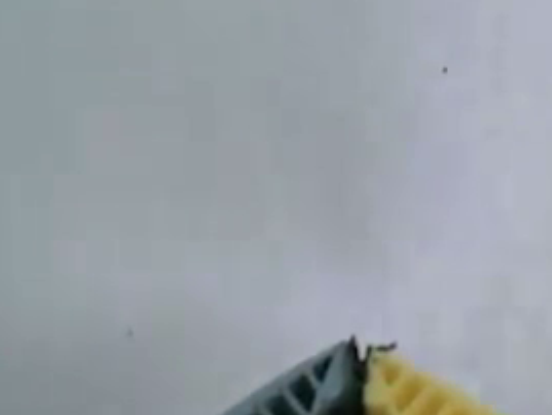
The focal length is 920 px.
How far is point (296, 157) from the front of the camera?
0.17m

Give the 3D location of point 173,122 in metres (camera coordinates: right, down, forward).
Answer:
(-0.018, -0.016, 0.174)

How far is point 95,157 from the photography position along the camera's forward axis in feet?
0.58

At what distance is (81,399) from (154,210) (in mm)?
37

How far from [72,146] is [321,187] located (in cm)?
4.6

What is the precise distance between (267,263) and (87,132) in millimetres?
41

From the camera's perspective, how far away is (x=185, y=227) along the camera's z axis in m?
0.17

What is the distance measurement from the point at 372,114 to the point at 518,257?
3.7 centimetres

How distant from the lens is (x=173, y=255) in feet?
0.57

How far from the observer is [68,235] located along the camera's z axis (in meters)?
0.18

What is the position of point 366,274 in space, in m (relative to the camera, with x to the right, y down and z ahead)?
(0.016, 0.012, 0.167)

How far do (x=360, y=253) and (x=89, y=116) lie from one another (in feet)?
0.18

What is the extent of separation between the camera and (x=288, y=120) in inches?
6.67

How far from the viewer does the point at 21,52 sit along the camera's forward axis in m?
0.18

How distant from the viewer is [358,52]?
167mm

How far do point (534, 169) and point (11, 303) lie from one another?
9.9 centimetres

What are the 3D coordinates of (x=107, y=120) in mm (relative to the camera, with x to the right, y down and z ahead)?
(-30, -16, 176)

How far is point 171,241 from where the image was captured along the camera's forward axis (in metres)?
0.17
